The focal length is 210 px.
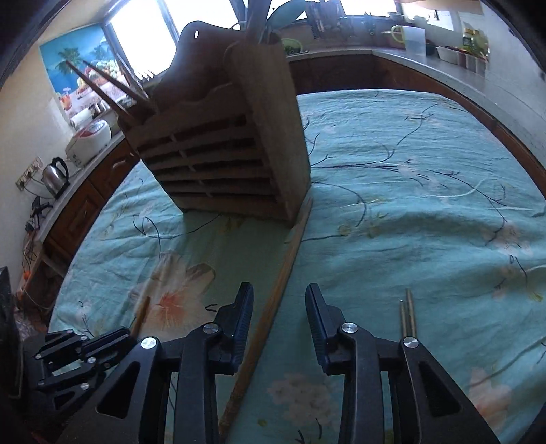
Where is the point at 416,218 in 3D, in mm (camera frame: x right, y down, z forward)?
(96, -10, 122)

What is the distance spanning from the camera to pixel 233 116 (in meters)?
0.09

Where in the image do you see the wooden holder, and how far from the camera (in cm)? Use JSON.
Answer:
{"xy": [232, 154], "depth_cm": 11.4}

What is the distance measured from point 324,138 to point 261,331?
20.5cm

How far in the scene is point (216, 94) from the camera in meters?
0.08

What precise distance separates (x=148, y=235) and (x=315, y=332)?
0.20 metres

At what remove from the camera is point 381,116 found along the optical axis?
0.22 meters

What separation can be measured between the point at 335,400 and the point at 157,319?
0.13 meters

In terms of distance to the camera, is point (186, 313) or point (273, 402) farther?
point (186, 313)

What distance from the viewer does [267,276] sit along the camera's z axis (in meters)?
0.13

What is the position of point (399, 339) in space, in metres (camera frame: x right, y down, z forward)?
(0.063, 0.054, 0.085)

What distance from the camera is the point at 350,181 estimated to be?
0.16 metres

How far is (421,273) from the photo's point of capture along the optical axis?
0.332 ft

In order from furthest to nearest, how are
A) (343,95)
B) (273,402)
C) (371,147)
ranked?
(343,95)
(371,147)
(273,402)

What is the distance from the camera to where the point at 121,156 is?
0.81 metres

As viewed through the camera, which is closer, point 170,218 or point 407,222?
point 407,222

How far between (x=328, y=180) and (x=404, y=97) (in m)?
0.27

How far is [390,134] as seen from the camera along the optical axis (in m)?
0.19
